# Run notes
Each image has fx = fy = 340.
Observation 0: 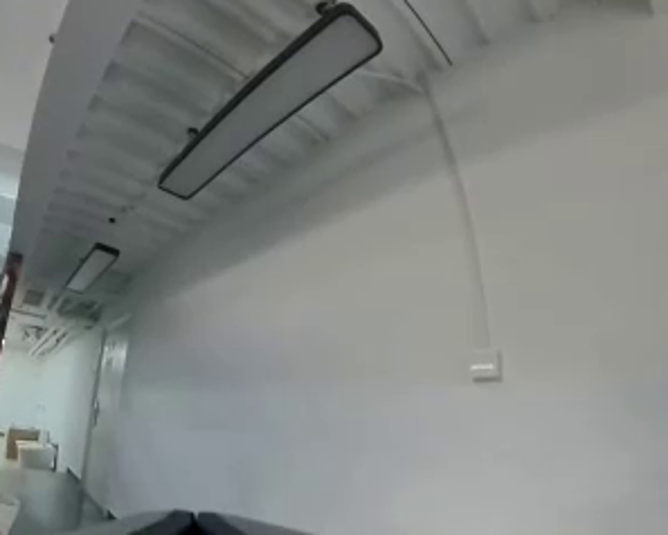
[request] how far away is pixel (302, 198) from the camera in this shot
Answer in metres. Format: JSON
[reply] {"result_m": 1.90}
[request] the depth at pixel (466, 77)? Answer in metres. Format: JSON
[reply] {"result_m": 1.49}
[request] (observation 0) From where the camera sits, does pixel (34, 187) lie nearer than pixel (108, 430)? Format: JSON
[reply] {"result": true}
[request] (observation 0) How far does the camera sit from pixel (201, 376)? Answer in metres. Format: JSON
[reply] {"result_m": 1.95}
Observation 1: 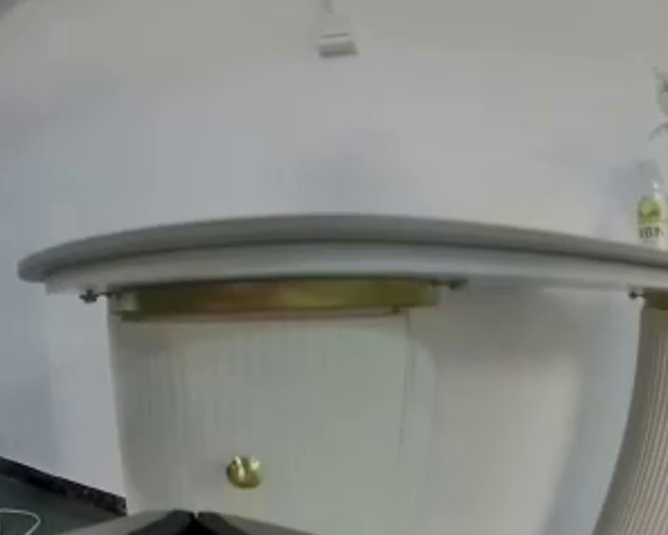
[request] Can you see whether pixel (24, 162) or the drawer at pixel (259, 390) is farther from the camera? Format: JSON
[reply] {"result": "pixel (24, 162)"}
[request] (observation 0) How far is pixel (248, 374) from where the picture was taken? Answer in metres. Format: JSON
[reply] {"result_m": 1.68}
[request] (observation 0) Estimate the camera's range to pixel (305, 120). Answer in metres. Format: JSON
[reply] {"result_m": 1.83}
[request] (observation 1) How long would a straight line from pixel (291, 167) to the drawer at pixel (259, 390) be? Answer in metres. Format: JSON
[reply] {"result_m": 0.67}
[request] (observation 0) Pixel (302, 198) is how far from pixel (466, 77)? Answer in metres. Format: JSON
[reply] {"result_m": 0.97}
